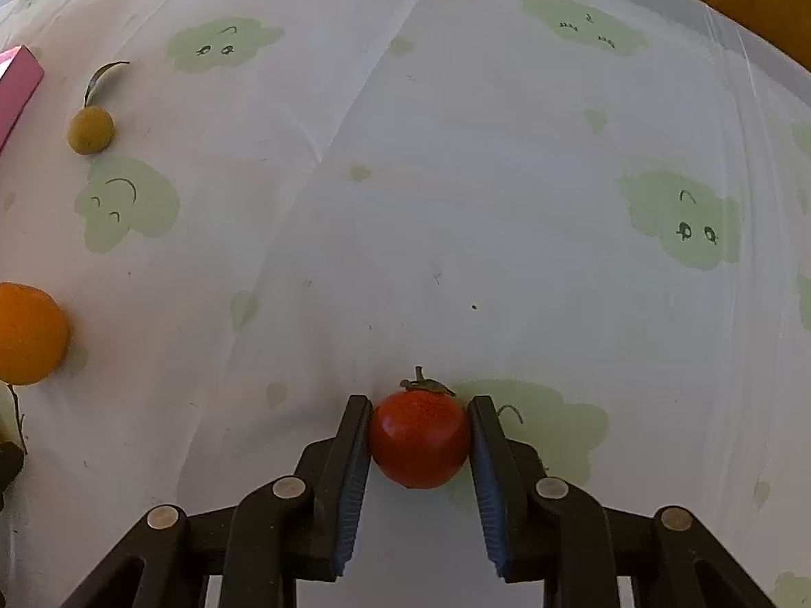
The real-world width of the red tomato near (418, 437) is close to 29 mm.
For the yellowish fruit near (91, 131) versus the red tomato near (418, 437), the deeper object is the yellowish fruit.
